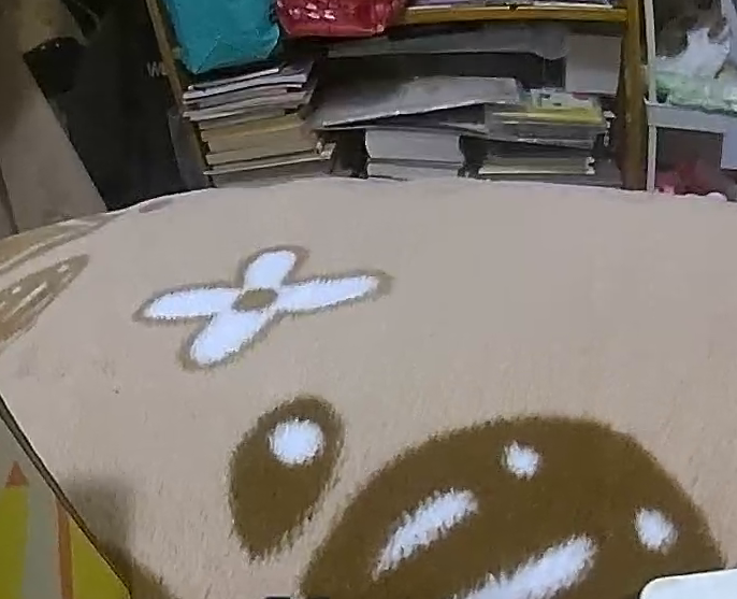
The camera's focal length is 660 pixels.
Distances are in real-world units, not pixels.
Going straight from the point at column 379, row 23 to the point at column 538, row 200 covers 59 cm.
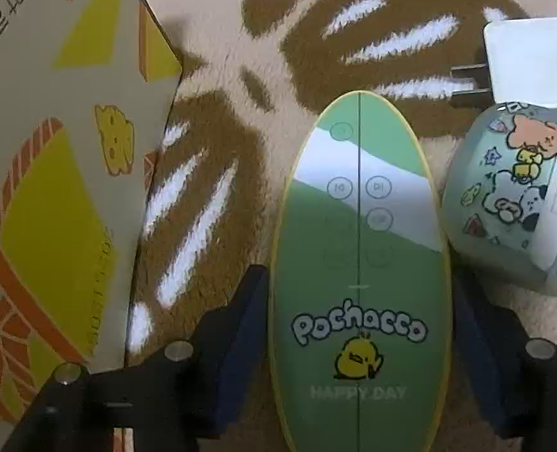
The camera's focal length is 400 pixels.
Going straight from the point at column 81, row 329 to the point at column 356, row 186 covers 10 cm.
